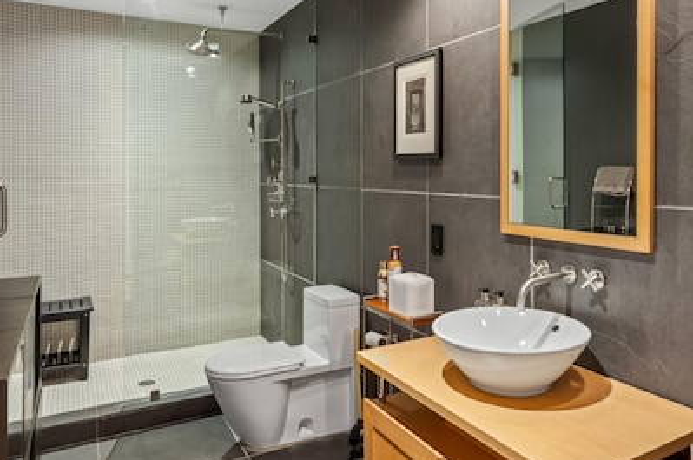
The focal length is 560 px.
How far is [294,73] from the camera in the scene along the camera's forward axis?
360 cm

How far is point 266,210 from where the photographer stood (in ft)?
12.1

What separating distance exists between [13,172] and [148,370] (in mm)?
1646

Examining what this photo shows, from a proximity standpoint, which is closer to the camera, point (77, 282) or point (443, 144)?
point (443, 144)

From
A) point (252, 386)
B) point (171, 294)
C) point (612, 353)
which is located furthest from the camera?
point (171, 294)

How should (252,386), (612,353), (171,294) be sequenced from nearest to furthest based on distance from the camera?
(612,353) < (252,386) < (171,294)

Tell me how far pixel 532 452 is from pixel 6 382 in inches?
42.7

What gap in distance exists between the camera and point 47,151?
3.93 metres

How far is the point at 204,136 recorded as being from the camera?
3.48 metres

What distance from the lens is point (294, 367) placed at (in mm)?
2846

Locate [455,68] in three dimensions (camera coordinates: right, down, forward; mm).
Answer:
(453, -667, 2241)

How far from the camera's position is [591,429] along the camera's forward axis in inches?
51.9

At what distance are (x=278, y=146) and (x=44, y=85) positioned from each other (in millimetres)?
1657

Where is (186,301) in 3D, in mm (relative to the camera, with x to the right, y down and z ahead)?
(-975, 432, 3568)

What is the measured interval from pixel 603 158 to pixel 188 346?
2775 mm

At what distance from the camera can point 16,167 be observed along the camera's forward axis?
3.86m

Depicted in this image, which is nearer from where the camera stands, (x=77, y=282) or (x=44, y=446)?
(x=44, y=446)

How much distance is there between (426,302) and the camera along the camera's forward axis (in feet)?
7.83

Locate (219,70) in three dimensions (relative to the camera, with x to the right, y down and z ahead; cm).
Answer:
(-78, -100, 349)

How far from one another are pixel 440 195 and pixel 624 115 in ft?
3.15

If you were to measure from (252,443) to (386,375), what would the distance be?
1424 mm

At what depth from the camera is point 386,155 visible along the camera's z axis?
2.80 m

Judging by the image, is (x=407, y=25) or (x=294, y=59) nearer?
(x=407, y=25)
